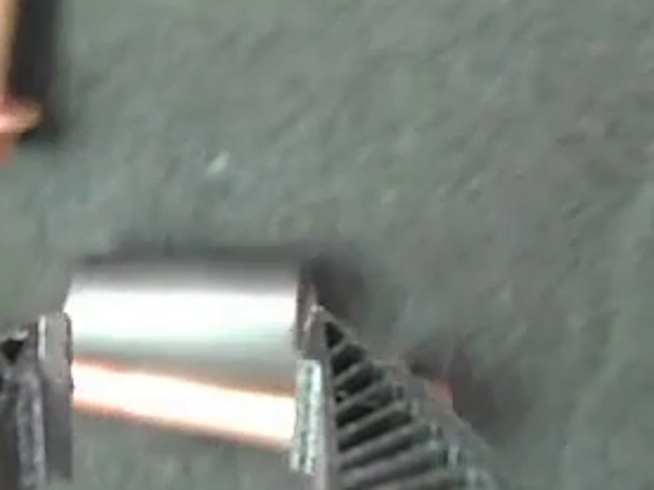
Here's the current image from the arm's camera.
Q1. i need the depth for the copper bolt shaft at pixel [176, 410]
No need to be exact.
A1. approx. 162 mm

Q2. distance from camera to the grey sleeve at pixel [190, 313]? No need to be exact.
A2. approx. 158 mm

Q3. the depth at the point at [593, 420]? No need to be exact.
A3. approx. 158 mm

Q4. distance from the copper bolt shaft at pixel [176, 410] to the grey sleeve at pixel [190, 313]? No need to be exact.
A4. approx. 16 mm

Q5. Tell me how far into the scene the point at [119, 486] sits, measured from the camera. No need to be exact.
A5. approx. 178 mm

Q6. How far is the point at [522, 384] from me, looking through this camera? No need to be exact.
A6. approx. 159 mm

